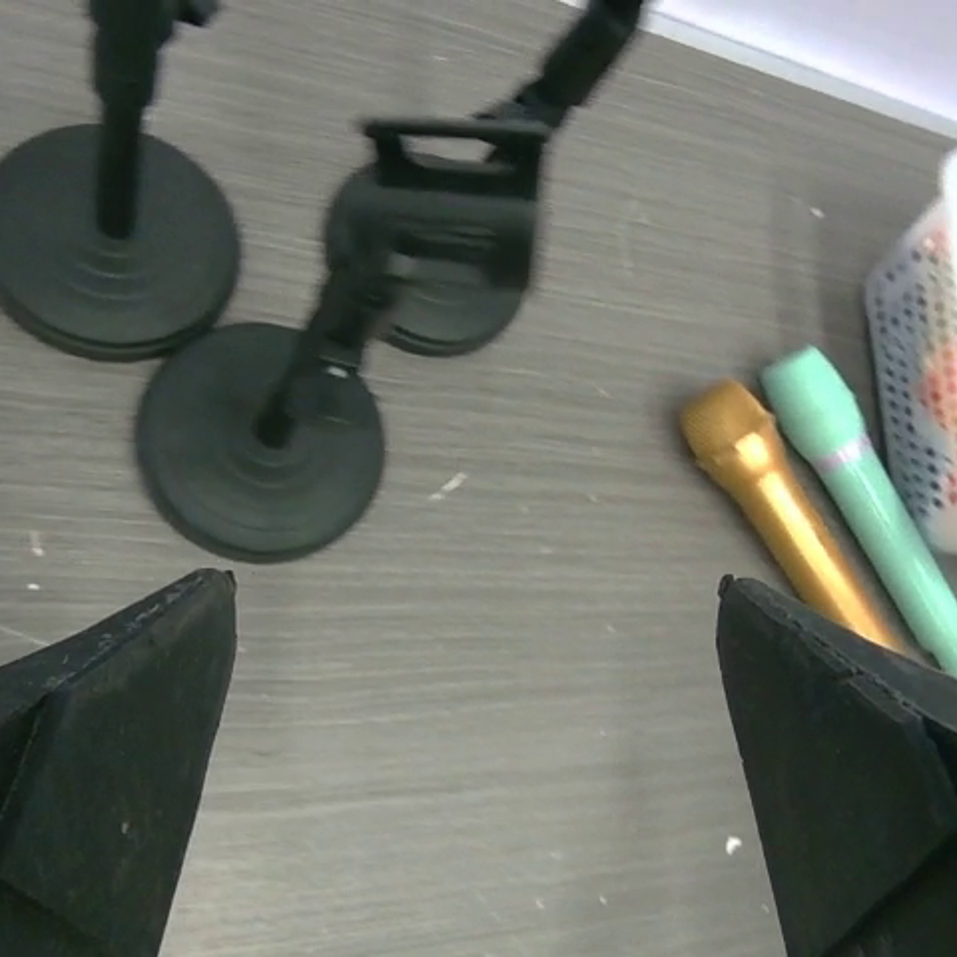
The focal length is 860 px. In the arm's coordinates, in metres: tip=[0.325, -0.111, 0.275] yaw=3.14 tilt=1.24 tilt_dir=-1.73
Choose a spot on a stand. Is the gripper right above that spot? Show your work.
Stand: at (110, 264)
Spot straight below the gripper: (235, 699)
Offset right in the picture ≈ -0.074 m
Offset up in the picture ≈ 0.179 m
Picture right, in the arm's axes = (cos(yaw), sin(yaw)) = (cos(3.14), sin(3.14)) = (-1.000, 0.002)
Picture up, in the arm's axes = (-sin(yaw), cos(yaw)) = (-0.002, -1.000)
Move = offset right · picture right + offset up · picture up = -0.074 · (-1.000, 0.002) + 0.179 · (-0.002, -1.000) = (0.074, -0.179) m
Goal = tip + move = (0.325, -0.111) + (0.074, -0.179) = (0.399, -0.290) m
Distance to move = √(0.074² + (-0.179)²) = 0.194 m
Lined up (within 0.02 m)? 0.194 ≥ 0.02, so no
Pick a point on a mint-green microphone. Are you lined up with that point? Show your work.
Mint-green microphone: at (814, 403)
Spot straight below the gripper: (235, 699)
Offset right in the picture ≈ 0.305 m
Offset up in the picture ≈ 0.173 m
Picture right, in the arm's axes = (cos(yaw), sin(yaw)) = (cos(3.14), sin(3.14)) = (-1.000, 0.002)
Picture up, in the arm's axes = (-sin(yaw), cos(yaw)) = (-0.002, -1.000)
Move = offset right · picture right + offset up · picture up = 0.305 · (-1.000, 0.002) + 0.173 · (-0.002, -1.000) = (-0.305, -0.172) m
Goal = tip + move = (0.325, -0.111) + (-0.305, -0.172) = (0.020, -0.283) m
Distance to move = √((-0.305)² + (-0.172)²) = 0.350 m
Lined up (within 0.02 m)? 0.350 ≥ 0.02, so no
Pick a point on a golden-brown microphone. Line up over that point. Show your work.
Golden-brown microphone: at (732, 437)
Spot straight below the gripper: (235, 699)
Offset right in the picture ≈ 0.240 m
Offset up in the picture ≈ 0.141 m
Picture right, in the arm's axes = (cos(yaw), sin(yaw)) = (cos(3.14), sin(3.14)) = (-1.000, 0.002)
Picture up, in the arm's axes = (-sin(yaw), cos(yaw)) = (-0.002, -1.000)
Move = offset right · picture right + offset up · picture up = 0.240 · (-1.000, 0.002) + 0.141 · (-0.002, -1.000) = (-0.240, -0.141) m
Goal = tip + move = (0.325, -0.111) + (-0.240, -0.141) = (0.085, -0.252) m
Distance to move = √((-0.240)² + (-0.141)²) = 0.278 m
Lined up to begin with (within 0.02 m)? 0.278 ≥ 0.02, so no
